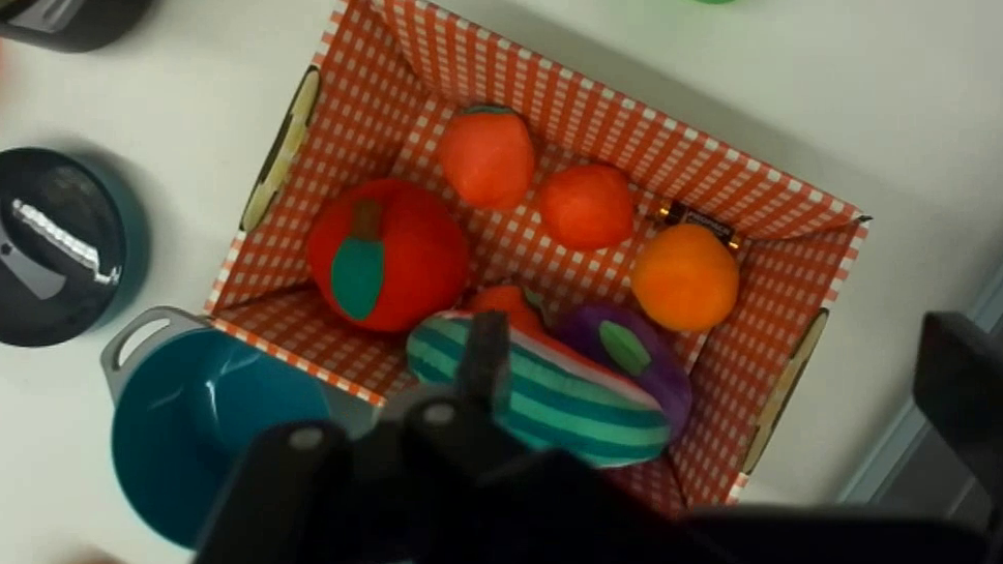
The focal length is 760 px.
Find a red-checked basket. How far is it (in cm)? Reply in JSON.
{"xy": [561, 88], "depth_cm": 35.8}
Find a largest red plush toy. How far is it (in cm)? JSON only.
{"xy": [421, 253], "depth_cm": 37.2}
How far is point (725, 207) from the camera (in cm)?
40.3
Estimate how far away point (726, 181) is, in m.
0.371
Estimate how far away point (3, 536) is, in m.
0.469
